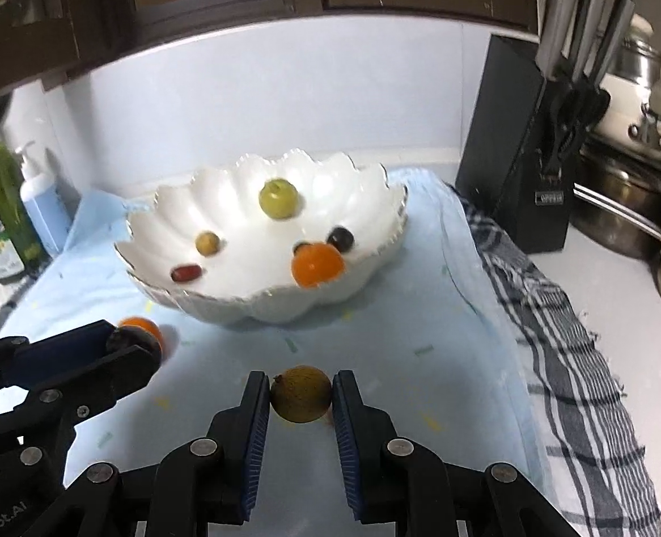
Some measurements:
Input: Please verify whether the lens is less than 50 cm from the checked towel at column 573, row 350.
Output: Yes
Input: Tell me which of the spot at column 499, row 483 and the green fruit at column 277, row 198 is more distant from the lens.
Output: The green fruit at column 277, row 198, I'd say.
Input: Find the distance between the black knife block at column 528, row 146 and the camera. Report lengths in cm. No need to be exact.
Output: Somewhere near 29 cm.
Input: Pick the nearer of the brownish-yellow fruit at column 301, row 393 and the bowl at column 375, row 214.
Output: The brownish-yellow fruit, I think.
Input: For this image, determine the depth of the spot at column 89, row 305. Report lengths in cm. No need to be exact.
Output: Maybe 31 cm.
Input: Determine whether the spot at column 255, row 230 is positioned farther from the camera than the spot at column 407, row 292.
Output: Yes
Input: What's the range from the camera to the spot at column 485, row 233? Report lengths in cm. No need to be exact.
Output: I'd estimate 37 cm.
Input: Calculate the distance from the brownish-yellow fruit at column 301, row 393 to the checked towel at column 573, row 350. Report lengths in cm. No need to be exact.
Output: I get 25 cm.
